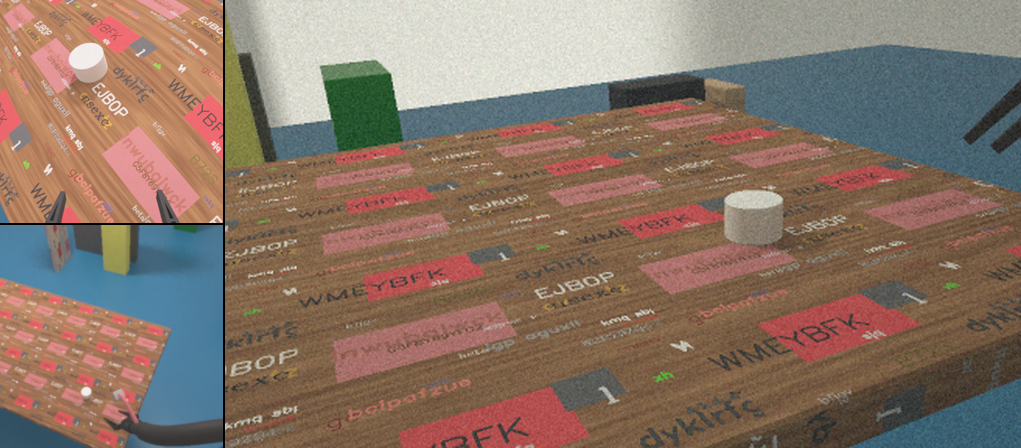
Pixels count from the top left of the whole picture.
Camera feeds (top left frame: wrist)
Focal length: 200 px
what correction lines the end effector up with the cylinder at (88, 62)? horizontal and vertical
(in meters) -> 0.023 left / 0.075 up
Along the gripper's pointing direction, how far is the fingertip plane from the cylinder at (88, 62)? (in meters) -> 0.122
